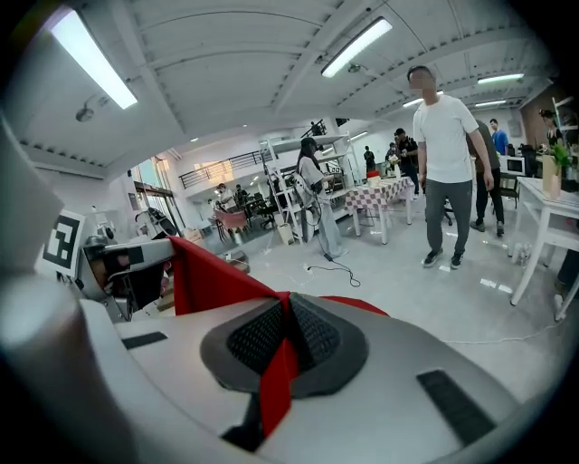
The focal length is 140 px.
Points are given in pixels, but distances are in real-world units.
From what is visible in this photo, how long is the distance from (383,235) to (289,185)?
1.692 meters

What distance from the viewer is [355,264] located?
1.500 meters

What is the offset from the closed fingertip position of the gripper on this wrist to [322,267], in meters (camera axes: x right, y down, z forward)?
(0.368, 0.400, 1.549)

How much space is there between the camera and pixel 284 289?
1.508 metres

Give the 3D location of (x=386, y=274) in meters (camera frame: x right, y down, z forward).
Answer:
(0.942, 0.432, 1.197)

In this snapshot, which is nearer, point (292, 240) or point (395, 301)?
point (395, 301)

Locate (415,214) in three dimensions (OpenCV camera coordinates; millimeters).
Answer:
(2219, -311, 1993)

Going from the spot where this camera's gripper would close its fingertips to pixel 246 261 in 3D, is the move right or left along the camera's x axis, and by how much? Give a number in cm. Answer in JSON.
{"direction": "left", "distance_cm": 86.6}

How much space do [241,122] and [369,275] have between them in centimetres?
322.3

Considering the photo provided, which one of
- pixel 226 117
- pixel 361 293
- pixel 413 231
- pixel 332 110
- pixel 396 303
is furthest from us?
pixel 332 110

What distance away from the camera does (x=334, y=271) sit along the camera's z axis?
5.001 feet

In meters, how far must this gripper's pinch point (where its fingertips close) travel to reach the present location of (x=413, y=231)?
2.297

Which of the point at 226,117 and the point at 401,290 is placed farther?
the point at 226,117

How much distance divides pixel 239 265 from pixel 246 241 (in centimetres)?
69.5

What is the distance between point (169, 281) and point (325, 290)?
281.1 centimetres

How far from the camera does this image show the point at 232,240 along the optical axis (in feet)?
10.517

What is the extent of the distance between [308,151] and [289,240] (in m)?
1.631

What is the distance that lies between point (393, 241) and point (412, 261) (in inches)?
18.98

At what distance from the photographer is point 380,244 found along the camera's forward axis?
1667mm

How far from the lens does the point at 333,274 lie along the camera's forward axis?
1.489 metres

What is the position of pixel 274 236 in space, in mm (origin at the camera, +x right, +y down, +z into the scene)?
(-399, 97, 2846)

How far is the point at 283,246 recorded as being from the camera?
2601 millimetres

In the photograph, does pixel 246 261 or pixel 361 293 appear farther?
pixel 246 261

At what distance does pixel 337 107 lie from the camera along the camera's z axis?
2809 millimetres

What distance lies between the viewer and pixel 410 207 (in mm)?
1705

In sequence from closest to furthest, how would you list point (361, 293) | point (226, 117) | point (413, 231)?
point (361, 293) < point (413, 231) < point (226, 117)

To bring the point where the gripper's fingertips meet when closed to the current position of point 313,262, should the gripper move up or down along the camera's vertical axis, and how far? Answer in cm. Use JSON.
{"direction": "down", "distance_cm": 36.8}
